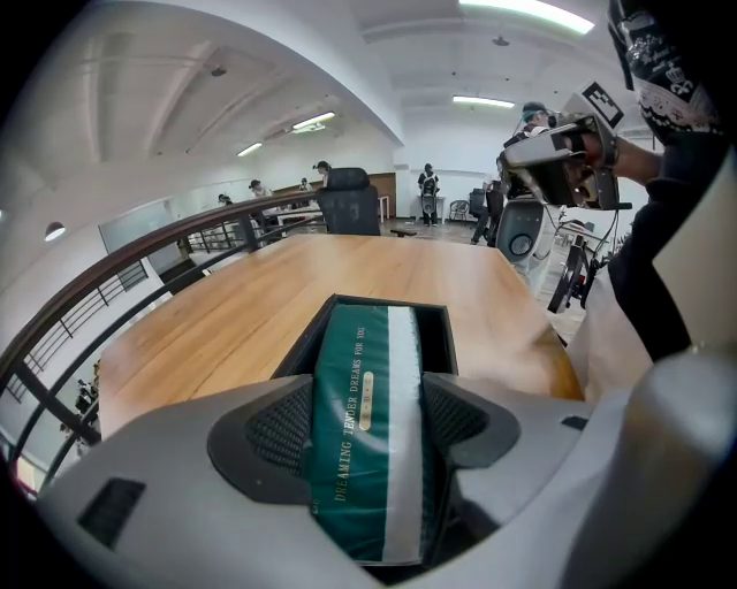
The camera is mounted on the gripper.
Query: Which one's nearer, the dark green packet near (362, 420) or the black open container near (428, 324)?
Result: Going with the dark green packet.
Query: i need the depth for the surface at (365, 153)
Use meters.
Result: Roughly 4.187m from the viewpoint.
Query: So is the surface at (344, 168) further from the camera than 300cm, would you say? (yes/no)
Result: no
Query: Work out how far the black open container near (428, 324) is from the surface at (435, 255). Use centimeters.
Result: Roughly 41.8cm in a straight line.
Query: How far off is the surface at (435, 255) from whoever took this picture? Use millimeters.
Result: Close to 530mm.
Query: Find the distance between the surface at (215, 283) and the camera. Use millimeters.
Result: Estimated at 439mm.
